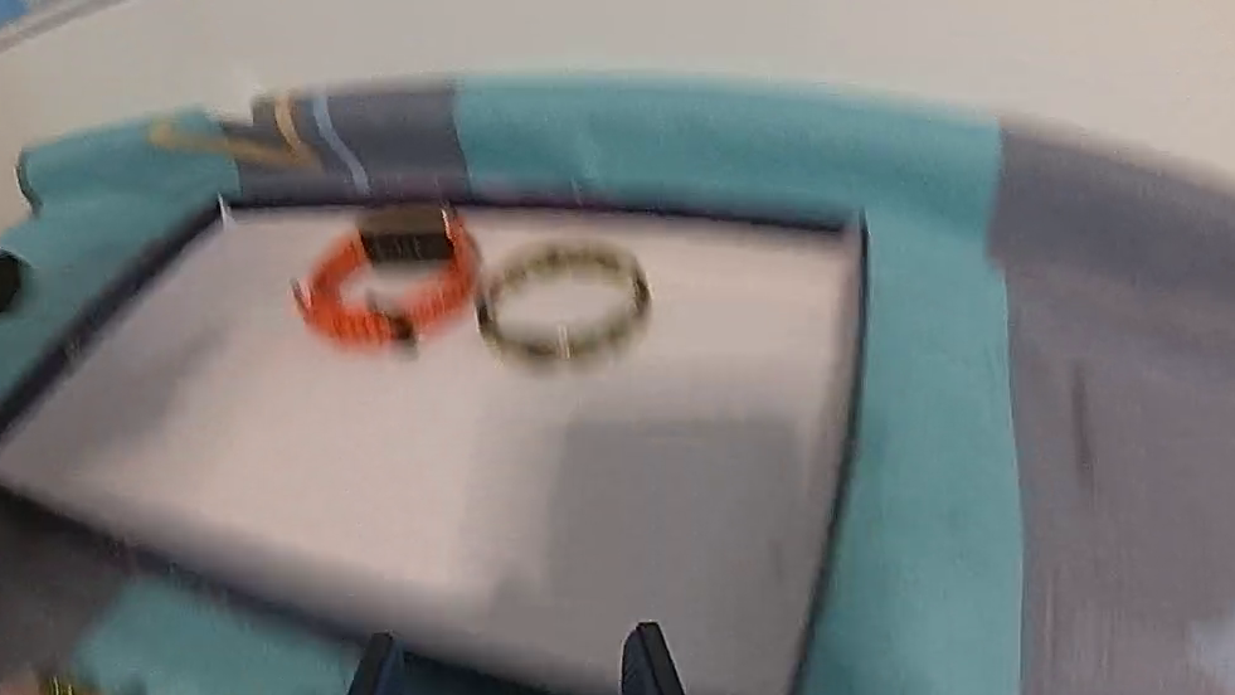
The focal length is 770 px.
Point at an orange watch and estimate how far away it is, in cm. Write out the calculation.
Pixel: (403, 237)
Edges: (324, 335), (462, 225)
Size in pixels = √((462 − 324)² + (335 − 225)²) = 176 px
True size ≈ 6.9 cm
Distance = focal length × true size ÷ size in pixels = 770 × 6.9 ÷ 176 = 30.2 cm
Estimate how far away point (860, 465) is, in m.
0.206
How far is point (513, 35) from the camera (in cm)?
33.5
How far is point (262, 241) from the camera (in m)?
0.352
